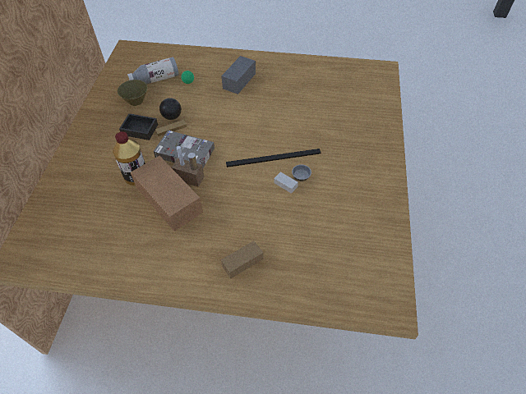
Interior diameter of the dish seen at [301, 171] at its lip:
4.9 centimetres
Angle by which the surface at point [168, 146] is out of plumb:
90 degrees
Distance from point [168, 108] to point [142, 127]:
10.2 centimetres
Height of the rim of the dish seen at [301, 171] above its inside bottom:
1.2 centimetres
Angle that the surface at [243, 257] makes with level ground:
1 degree
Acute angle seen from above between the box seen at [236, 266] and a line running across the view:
34 degrees
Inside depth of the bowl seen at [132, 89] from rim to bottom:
4.6 centimetres
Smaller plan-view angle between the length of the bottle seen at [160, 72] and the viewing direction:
67 degrees
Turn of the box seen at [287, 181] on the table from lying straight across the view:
38 degrees
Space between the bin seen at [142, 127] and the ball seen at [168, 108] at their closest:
1.9 centimetres
